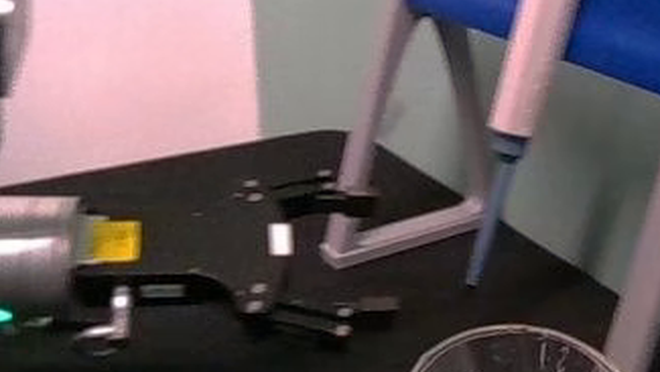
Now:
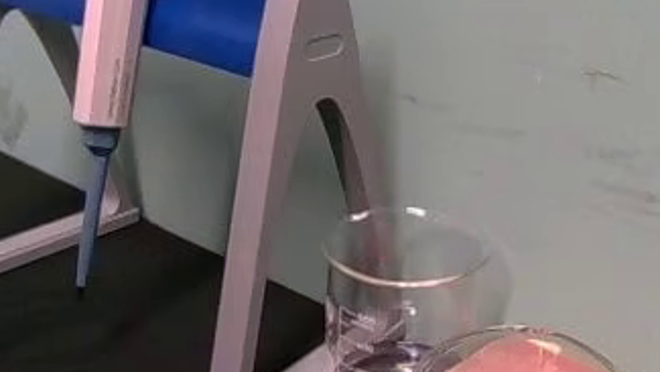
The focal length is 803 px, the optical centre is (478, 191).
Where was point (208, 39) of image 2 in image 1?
[632, 57]
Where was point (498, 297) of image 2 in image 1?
out of view
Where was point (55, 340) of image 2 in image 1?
[431, 329]
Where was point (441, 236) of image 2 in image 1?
out of view
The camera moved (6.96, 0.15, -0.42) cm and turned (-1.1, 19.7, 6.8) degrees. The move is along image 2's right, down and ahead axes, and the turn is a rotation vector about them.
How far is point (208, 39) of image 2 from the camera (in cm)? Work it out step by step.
Same point in image 1: (632, 57)
Lens distortion: small
Without the rotation = (632, 57) rotated by (1.1, -19.7, -6.8) degrees = (336, 41)
Disparity in x = 336 - 208 = 128 px
Pixels from centre = 336 - 478 = -142 px
Depth = (focal length * move right - pixels from centre * move ahead) / disparity = (803 * 6.96 - (-142) * (-0.42)) / 128 = (5588.88 - 59.64) / 128 = 5529.24 / 128 = 43.2 cm
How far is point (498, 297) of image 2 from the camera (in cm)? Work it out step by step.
Same point in image 1: out of view, so can't triangulate
Depth ≈ 50.2 cm
